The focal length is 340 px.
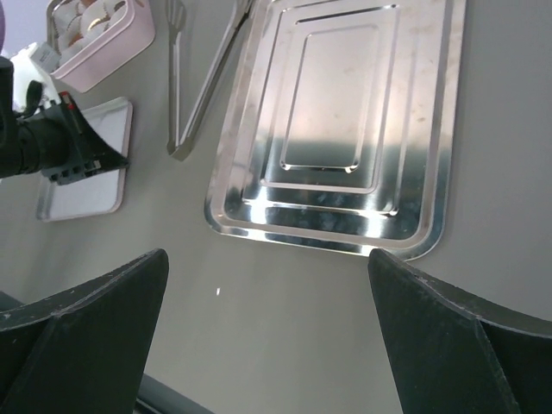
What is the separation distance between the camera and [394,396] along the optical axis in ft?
0.923

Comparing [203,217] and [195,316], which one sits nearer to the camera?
[195,316]

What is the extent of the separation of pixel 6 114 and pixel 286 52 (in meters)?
0.305

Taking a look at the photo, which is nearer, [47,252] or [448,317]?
[448,317]

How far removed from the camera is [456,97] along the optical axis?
0.316 metres

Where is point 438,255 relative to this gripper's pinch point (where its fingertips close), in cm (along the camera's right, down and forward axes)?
(14.5, 2.0, 14.4)

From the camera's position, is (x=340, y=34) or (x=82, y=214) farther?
(x=82, y=214)

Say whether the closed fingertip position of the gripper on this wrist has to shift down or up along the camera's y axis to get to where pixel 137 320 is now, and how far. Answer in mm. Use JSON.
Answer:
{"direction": "down", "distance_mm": 18}

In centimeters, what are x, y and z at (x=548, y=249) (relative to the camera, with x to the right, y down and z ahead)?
(21.4, 3.1, 26.1)

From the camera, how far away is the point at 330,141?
0.364 meters

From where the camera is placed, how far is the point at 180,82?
19.28 inches

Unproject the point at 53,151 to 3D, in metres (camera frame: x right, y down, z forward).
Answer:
(-0.247, -0.065, 0.370)

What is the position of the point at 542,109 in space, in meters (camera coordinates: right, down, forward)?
(0.229, -0.086, 0.286)

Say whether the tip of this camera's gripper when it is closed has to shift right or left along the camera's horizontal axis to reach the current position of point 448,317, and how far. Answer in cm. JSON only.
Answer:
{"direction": "right", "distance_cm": 4.6}

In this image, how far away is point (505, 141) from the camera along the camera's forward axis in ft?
0.959

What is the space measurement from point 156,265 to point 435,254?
248mm

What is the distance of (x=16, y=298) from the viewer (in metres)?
0.528

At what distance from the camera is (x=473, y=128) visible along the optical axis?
12.06 inches

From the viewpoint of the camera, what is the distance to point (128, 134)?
0.507 metres

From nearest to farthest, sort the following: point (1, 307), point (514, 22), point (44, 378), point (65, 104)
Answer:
point (44, 378) → point (514, 22) → point (65, 104) → point (1, 307)

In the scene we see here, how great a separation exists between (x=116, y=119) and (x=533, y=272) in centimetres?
56.0

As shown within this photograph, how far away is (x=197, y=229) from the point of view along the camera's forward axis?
0.411m

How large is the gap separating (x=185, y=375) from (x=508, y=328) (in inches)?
14.67

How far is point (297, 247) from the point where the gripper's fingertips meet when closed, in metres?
0.204

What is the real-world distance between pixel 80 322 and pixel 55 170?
1.296 ft

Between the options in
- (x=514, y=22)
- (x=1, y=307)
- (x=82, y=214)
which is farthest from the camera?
(x=1, y=307)

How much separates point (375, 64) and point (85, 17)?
1.728 ft
